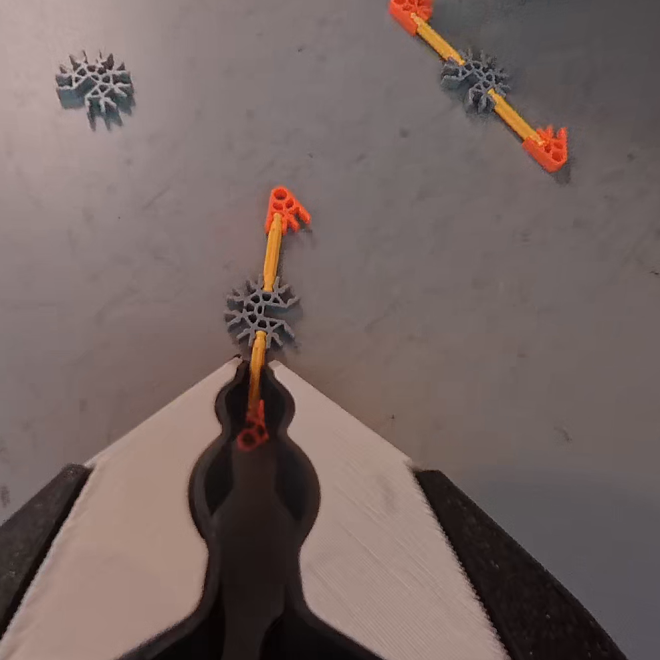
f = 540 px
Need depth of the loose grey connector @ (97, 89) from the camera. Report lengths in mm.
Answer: Close to 174 millimetres.
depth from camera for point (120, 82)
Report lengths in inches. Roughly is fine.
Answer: I'd say 7 inches.
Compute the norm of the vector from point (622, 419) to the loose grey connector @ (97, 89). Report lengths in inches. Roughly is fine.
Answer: Around 7 inches.
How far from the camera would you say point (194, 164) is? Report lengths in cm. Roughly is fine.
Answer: Looks like 18 centimetres.
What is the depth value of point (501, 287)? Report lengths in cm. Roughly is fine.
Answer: Point (501, 287) sits about 18 centimetres away.
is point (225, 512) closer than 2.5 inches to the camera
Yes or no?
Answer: no
